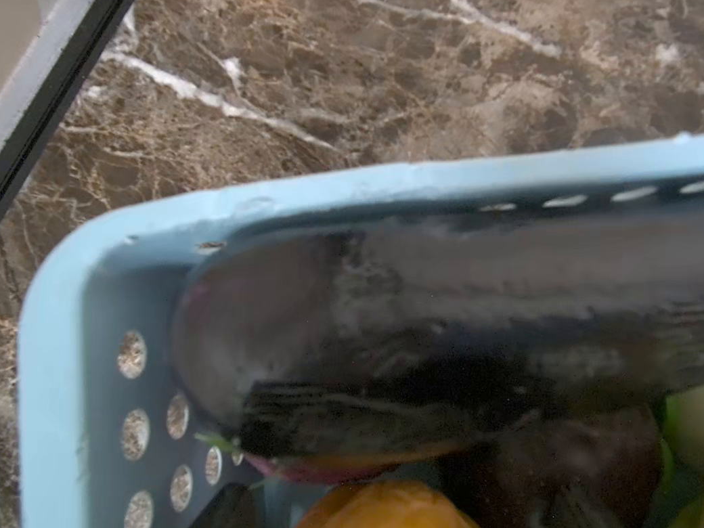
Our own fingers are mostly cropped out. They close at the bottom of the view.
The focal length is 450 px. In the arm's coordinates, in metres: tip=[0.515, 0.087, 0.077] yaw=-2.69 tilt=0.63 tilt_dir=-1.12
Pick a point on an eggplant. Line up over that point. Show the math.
Eggplant: at (502, 479)
Spot straight below the gripper: (395, 516)
Gap right in the image: about 0.024 m
Gap up in the image: about 0.005 m
Image right, in the arm's axes = (cos(yaw), sin(yaw)) = (cos(-2.69), sin(-2.69)) = (-0.900, -0.436)
Image up, in the arm's axes = (-sin(yaw), cos(yaw)) = (0.436, -0.900)
Move = gap right * image right + gap up * image up = 0.024 * (-0.900, -0.436) + 0.005 * (0.436, -0.900) = (-0.019, -0.015) m
Goal = tip + move = (0.515, 0.087) + (-0.019, -0.015) = (0.496, 0.072) m
Length of the move = sqrt((-0.019)^2 + (-0.015)^2) = 0.024 m
Already lined up (within 0.02 m)? 0.024 >= 0.02, so no
